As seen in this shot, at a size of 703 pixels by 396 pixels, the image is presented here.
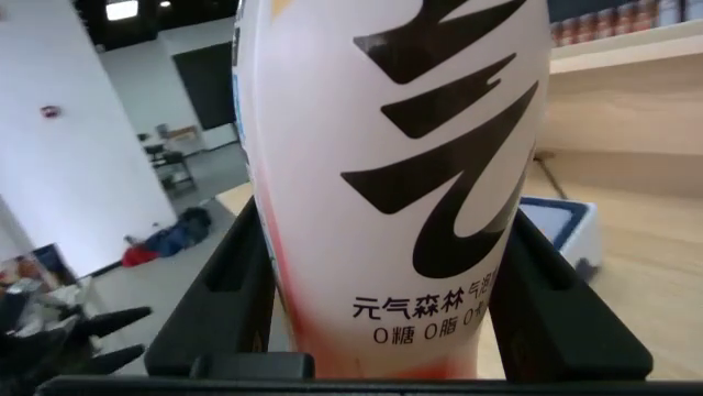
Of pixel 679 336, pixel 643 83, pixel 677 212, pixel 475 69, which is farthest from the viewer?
pixel 643 83

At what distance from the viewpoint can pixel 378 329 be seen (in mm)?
77

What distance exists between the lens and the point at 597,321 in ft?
0.24

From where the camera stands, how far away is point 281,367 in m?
0.06

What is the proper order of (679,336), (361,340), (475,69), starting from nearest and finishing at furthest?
(475,69), (361,340), (679,336)

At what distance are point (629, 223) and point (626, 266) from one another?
0.276ft

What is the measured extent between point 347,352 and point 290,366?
24mm

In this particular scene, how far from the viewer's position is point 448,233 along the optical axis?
6.7cm

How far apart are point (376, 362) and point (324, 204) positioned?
4.2 centimetres

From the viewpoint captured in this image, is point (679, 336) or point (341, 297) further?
point (679, 336)

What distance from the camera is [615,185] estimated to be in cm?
49.0

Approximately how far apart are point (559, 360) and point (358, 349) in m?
0.04

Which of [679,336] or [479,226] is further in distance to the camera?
[679,336]

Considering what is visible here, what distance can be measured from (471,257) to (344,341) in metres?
0.03

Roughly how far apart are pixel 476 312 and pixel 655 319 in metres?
0.30

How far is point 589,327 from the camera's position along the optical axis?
0.07 metres

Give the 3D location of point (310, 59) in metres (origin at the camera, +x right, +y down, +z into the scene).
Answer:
(-0.006, -0.020, 0.053)

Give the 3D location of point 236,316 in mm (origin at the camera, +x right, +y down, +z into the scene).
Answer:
(-23, 24, 73)

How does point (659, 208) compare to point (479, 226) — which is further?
point (659, 208)

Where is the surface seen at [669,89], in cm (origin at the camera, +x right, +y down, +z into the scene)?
(43.7, -15.0, 49.0)

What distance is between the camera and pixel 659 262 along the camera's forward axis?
0.34m

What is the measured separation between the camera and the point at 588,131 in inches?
23.97

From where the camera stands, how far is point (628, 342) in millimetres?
68
